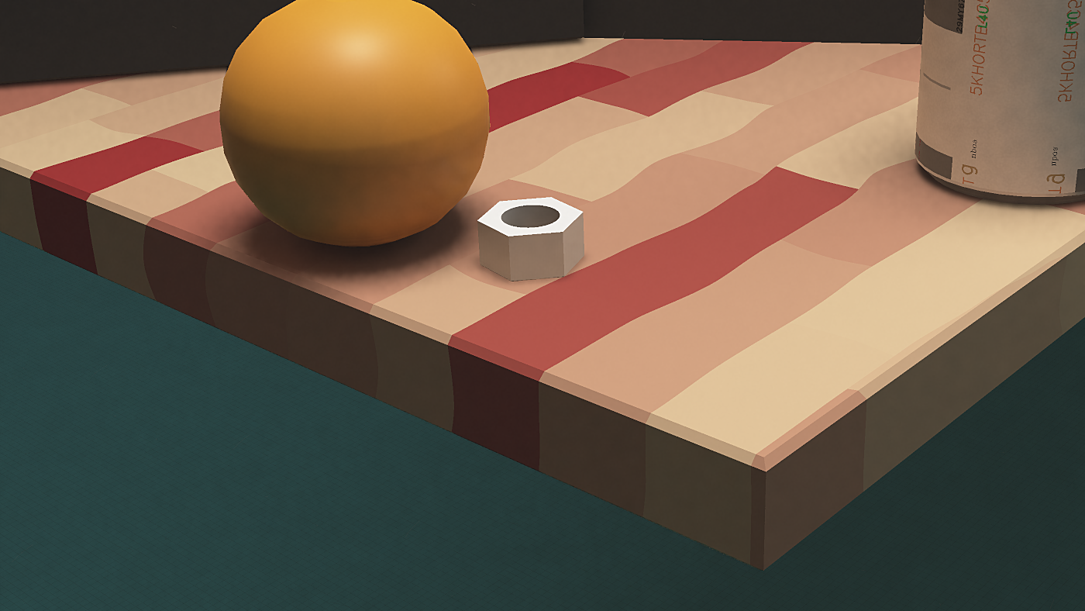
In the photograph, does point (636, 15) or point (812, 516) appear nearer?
point (812, 516)

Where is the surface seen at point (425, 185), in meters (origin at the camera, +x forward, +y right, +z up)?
(0.433, -0.032, 0.033)

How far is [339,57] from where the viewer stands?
42.0cm

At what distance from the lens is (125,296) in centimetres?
230.6

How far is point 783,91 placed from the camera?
57.4 cm

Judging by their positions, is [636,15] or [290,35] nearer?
[290,35]

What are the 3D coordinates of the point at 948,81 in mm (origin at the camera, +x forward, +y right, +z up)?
(467, 119, 66)

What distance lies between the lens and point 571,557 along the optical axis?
167.4 cm

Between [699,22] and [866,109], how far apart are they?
0.105 metres

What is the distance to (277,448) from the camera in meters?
1.900

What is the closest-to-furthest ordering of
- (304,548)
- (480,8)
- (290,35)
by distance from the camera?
(290,35) < (480,8) < (304,548)

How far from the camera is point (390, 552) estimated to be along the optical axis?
1.695 meters

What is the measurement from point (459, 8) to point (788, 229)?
21.5 cm

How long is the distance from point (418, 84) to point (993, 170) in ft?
0.563

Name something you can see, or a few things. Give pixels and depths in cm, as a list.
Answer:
- nut [531,239]: 43.1 cm

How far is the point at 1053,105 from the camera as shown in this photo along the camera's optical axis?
17.81 inches

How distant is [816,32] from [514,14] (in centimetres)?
11.9

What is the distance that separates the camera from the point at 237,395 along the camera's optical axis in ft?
6.640
